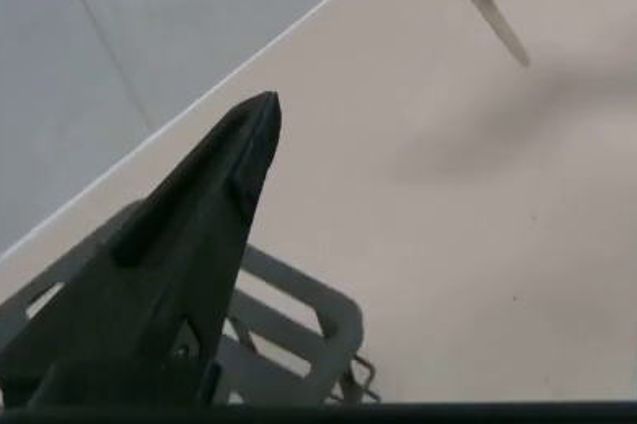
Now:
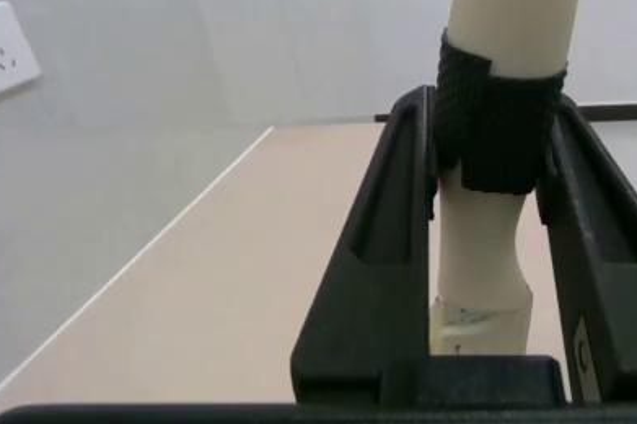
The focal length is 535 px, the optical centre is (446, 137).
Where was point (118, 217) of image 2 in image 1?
[243, 16]
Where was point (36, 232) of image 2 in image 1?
[179, 14]
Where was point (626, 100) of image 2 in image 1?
out of view
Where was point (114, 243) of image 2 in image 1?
[240, 39]
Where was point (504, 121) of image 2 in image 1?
moved
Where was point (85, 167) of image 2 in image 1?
out of view
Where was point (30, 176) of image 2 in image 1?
out of view
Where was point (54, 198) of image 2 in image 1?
out of view
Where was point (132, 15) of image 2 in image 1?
out of view
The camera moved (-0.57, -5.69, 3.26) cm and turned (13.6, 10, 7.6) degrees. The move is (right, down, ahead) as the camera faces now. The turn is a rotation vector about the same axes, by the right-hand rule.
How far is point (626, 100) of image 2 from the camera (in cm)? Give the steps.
In image 1: out of view, so can't triangulate
Depth ≈ 240.4 cm
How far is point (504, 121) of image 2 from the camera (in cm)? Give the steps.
In image 1: it moved, so can't triangulate
Depth ≈ 9.7 cm
